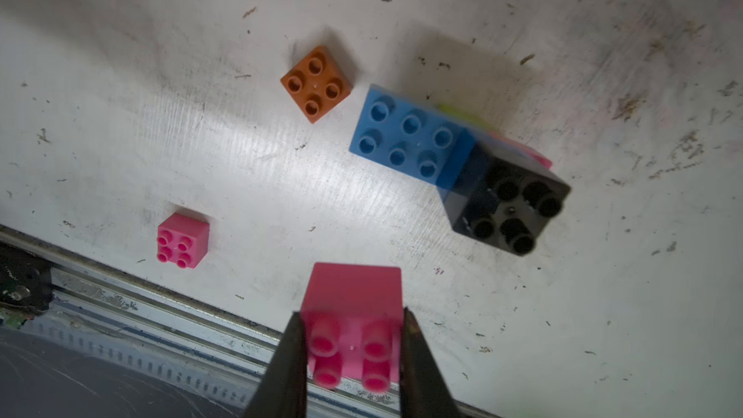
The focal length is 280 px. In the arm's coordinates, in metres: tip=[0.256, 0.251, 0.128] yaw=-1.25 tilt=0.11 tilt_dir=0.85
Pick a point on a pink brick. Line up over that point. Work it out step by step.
Pink brick: at (353, 290)
Going straight down, the gripper lands at: (355, 330)
Offset right in the picture ≈ -0.001 m
Offset up in the picture ≈ 0.014 m
Picture right, in the arm's axes = (cos(yaw), sin(yaw)) = (cos(-1.25), sin(-1.25)) = (0.315, -0.949)
Picture up, in the arm's axes = (-sin(yaw), cos(yaw)) = (0.949, 0.315)
Move = offset right · picture right + offset up · picture up = -0.001 · (0.315, -0.949) + 0.014 · (0.949, 0.315) = (0.013, 0.005) m
Target = tip + move = (0.256, 0.251) + (0.013, 0.005) = (0.269, 0.256) m
Distance to move = √(0.013² + 0.005²) = 0.014 m
Lined up before moving (within 0.02 m)? 0.014 < 0.02, so yes
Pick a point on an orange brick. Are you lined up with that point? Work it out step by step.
Orange brick: at (316, 84)
Going straight down, the gripper lands at: (355, 330)
Offset right in the picture ≈ -0.030 m
Offset up in the picture ≈ 0.067 m
Picture right, in the arm's axes = (cos(yaw), sin(yaw)) = (cos(-1.25), sin(-1.25)) = (0.315, -0.949)
Picture up, in the arm's axes = (-sin(yaw), cos(yaw)) = (0.949, 0.315)
Move = offset right · picture right + offset up · picture up = -0.030 · (0.315, -0.949) + 0.067 · (0.949, 0.315) = (0.054, 0.050) m
Target = tip + move = (0.256, 0.251) + (0.054, 0.050) = (0.310, 0.301) m
Distance to move = √(0.054² + 0.050²) = 0.074 m
Lined up (within 0.02 m)? 0.074 ≥ 0.02, so no
